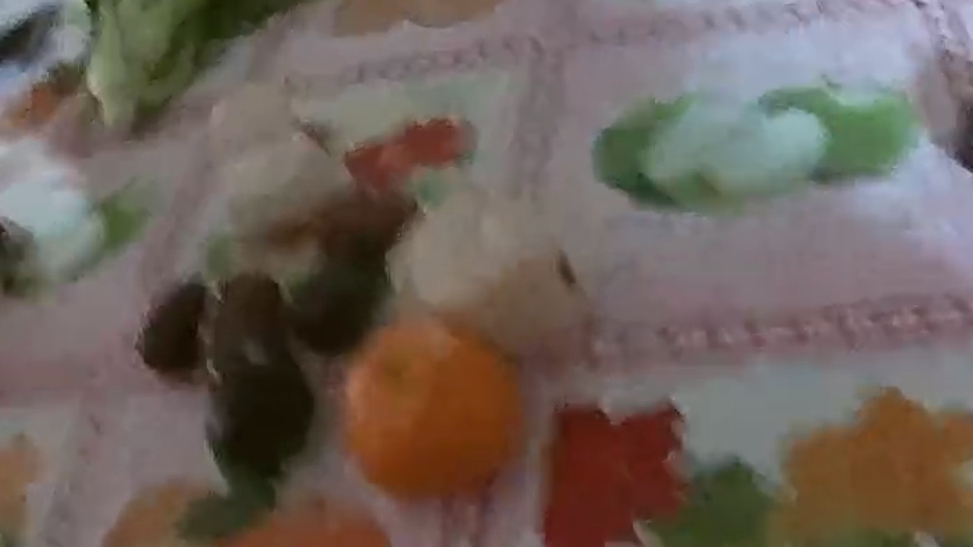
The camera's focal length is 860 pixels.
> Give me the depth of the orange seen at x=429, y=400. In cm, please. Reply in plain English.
In this image, the depth of the orange seen at x=429, y=400 is roughly 16 centimetres.
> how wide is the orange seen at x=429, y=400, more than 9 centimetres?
No
